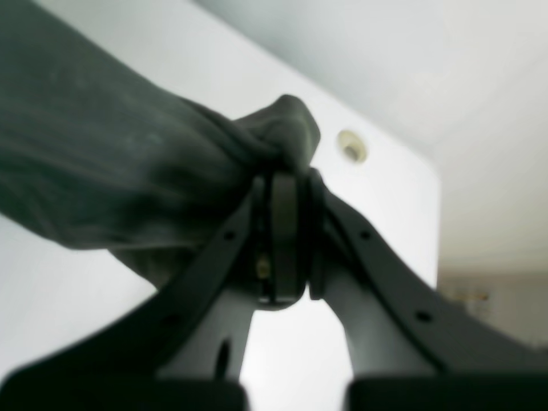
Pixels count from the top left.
1. For this photo, is the spot at pixel x=470, y=136 or the spot at pixel x=434, y=277 closer to the camera?
spot at pixel x=434, y=277
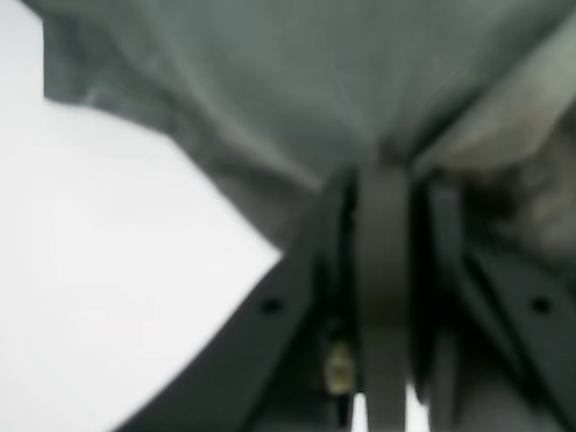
2. For this photo, is the spot at pixel x=87, y=420 or the spot at pixel x=284, y=325 closer to the camera?
spot at pixel x=284, y=325
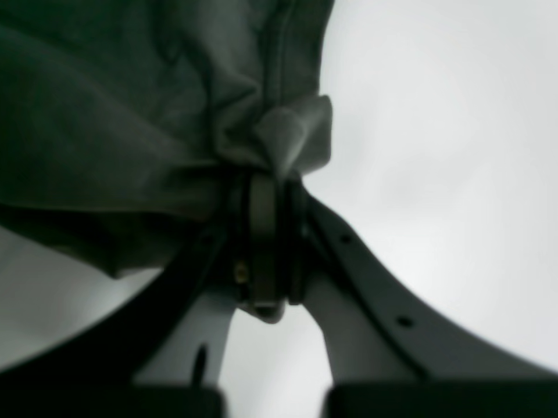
3. For this photo, is the spot at pixel x=550, y=79 or the spot at pixel x=110, y=80 closer to the camera?
spot at pixel x=110, y=80
